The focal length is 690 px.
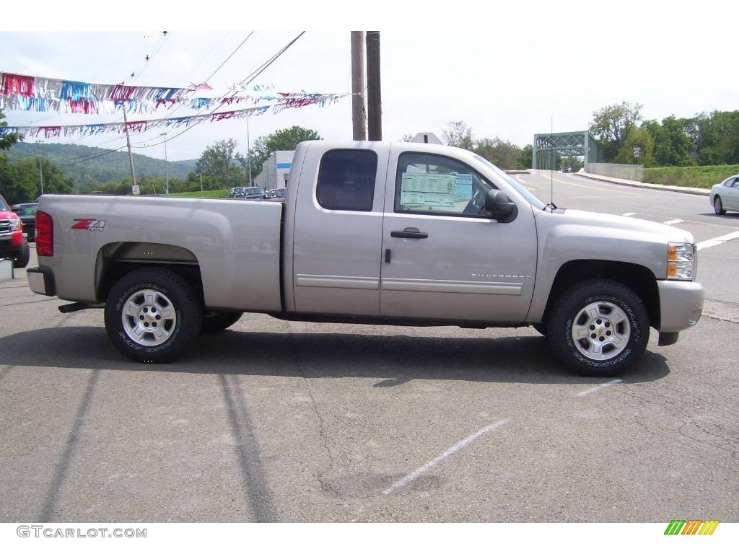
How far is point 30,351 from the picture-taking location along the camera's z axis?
6867 millimetres

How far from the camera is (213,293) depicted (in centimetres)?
630

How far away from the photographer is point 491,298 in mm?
6035

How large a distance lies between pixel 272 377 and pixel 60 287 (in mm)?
2253

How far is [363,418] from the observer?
4949mm

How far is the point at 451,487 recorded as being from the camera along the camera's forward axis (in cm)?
383

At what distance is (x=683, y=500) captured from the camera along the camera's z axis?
3.69m

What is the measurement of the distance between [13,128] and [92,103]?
9.10ft

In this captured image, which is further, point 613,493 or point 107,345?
point 107,345

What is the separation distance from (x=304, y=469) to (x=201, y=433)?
945mm

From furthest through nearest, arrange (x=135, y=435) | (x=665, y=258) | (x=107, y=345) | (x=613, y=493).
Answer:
1. (x=107, y=345)
2. (x=665, y=258)
3. (x=135, y=435)
4. (x=613, y=493)

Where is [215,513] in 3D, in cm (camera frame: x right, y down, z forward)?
(-78, 120, 350)

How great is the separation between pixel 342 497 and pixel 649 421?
2.46 meters

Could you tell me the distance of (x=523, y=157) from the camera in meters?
75.2

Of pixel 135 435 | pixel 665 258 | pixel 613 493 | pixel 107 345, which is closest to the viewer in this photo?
pixel 613 493

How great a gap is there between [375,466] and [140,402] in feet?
7.00

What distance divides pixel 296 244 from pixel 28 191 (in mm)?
77834

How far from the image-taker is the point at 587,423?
4859 millimetres

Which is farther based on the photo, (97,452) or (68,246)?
(68,246)

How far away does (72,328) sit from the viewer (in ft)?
26.5

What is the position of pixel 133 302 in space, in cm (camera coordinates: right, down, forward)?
(-217, 24, 637)

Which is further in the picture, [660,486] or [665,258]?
[665,258]

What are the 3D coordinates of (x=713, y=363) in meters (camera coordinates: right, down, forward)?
(3.20, 0.81, 6.45)
